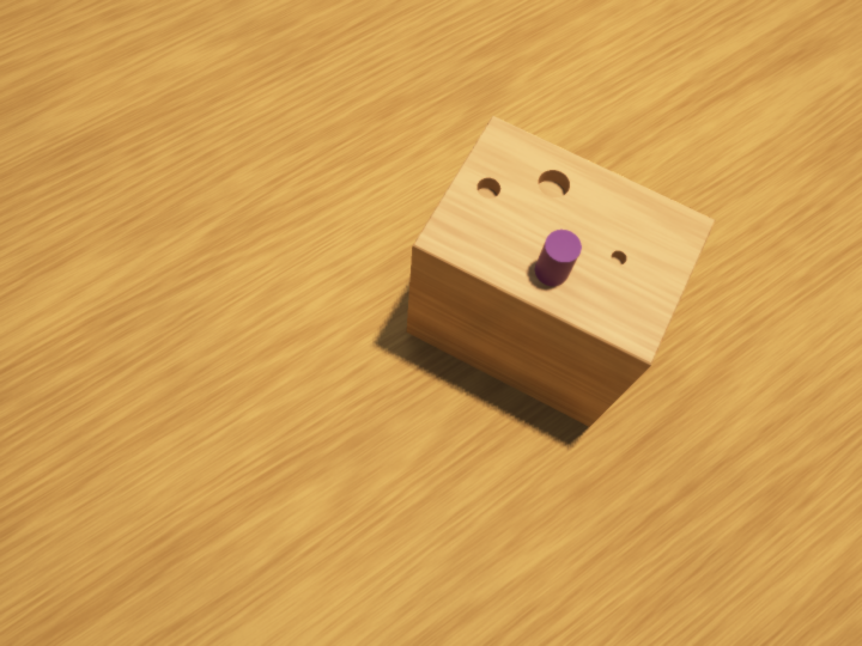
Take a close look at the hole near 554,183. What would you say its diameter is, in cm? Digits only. 1.0
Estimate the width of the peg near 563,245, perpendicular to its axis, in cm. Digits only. 1.0
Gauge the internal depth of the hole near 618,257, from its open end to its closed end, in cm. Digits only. 0.4
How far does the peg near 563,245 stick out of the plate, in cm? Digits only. 1.6
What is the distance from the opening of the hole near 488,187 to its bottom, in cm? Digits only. 0.6
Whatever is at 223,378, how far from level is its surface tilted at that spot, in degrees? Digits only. 0
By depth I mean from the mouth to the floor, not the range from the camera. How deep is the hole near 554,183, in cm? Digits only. 0.6
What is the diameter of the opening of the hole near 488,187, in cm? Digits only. 0.8
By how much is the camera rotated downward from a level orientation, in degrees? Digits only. 68
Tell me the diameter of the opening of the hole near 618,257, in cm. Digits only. 0.5
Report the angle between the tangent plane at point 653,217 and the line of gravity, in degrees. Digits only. 90
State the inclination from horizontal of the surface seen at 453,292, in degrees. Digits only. 90
